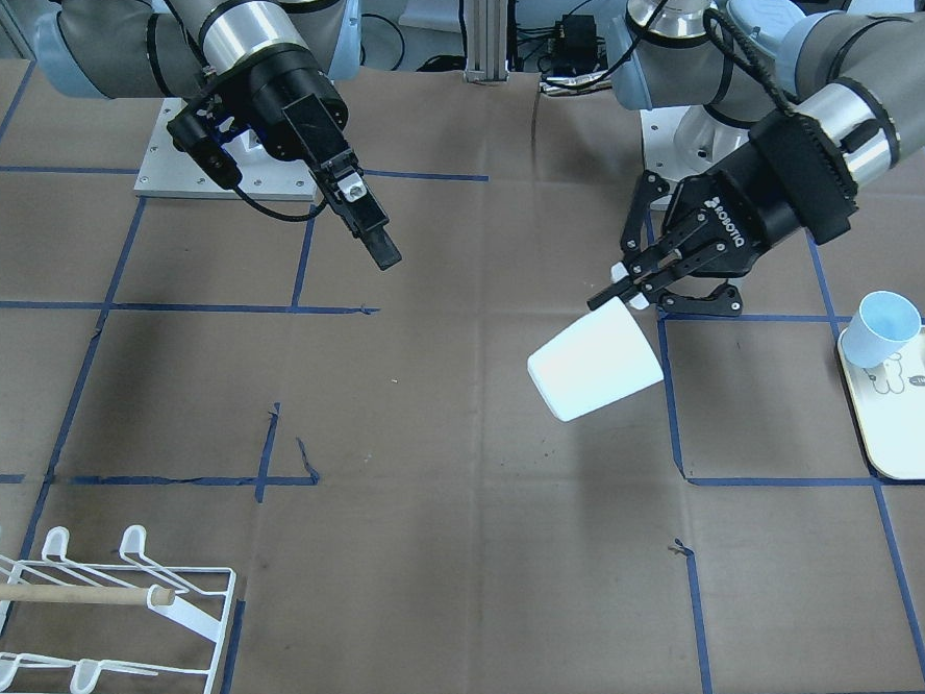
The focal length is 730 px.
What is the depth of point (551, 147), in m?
1.124
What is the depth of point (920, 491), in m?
0.871
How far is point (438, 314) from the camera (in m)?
0.963
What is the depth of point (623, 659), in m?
0.766
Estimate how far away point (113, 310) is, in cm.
94.6
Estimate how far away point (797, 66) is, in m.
0.598
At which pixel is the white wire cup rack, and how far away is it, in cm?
(175, 650), 74.5 cm
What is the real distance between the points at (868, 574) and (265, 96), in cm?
78.0
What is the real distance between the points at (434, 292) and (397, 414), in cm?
18.8
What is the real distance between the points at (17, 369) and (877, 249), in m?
1.166
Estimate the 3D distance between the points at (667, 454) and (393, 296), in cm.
41.9
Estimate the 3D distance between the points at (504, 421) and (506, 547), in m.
0.159
